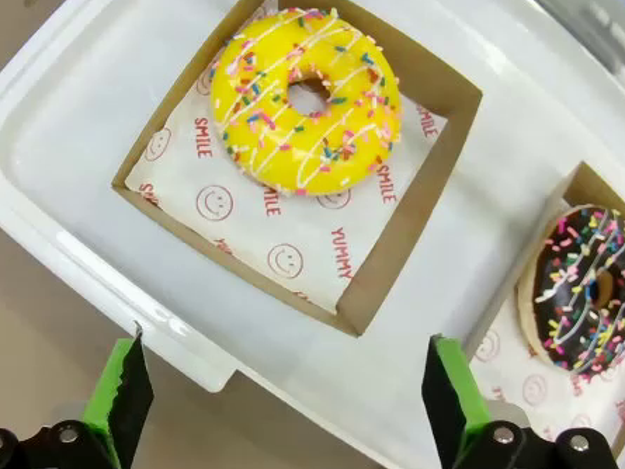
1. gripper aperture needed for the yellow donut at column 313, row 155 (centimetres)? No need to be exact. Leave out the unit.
9
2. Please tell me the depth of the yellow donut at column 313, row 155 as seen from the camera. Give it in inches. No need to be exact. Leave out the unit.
9
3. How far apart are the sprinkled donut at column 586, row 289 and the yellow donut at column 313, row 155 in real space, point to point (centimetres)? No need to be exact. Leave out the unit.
16
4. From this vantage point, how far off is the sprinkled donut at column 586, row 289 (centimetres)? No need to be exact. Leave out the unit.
23
